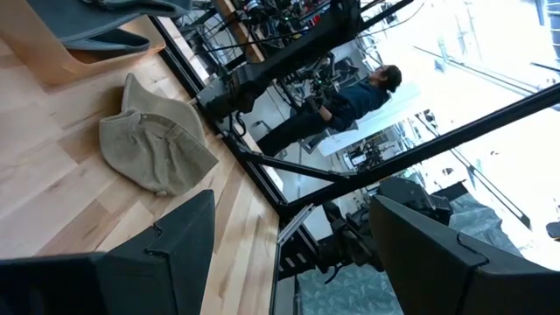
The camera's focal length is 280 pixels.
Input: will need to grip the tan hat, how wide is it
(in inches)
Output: 6.6 inches
